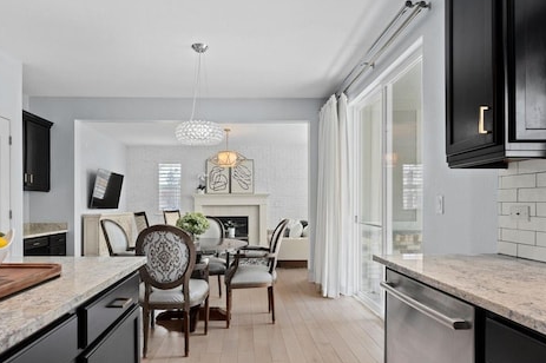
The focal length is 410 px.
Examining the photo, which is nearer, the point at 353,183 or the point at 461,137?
the point at 461,137

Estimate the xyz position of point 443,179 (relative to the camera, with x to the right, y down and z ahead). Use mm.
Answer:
(1039, -7, 2607)

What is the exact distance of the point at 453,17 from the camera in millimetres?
1992

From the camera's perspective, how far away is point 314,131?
5.65 metres

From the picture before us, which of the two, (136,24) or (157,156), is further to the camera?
(157,156)

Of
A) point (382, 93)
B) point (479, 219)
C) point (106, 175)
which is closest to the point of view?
point (479, 219)

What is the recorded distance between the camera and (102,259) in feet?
6.44

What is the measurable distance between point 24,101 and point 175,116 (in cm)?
194

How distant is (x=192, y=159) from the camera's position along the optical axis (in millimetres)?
9115

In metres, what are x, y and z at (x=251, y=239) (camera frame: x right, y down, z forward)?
(-0.46, 1.24, 8.69)

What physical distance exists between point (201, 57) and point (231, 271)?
205 cm

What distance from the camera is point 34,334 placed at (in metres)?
1.00

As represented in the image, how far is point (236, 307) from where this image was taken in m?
4.41

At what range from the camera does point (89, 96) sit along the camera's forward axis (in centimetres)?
532

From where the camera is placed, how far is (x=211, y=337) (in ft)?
11.2

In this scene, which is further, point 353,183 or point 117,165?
point 117,165

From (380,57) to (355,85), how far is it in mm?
842

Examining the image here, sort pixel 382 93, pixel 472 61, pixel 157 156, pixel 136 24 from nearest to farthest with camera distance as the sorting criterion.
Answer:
pixel 472 61 < pixel 136 24 < pixel 382 93 < pixel 157 156

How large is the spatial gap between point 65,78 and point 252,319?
3.37 metres

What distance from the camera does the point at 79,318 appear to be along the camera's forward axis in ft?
4.14

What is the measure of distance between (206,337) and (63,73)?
3209 millimetres

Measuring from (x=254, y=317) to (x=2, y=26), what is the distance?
11.0 feet

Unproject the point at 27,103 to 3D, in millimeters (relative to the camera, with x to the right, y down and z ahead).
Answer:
(-3201, -1021, 5273)
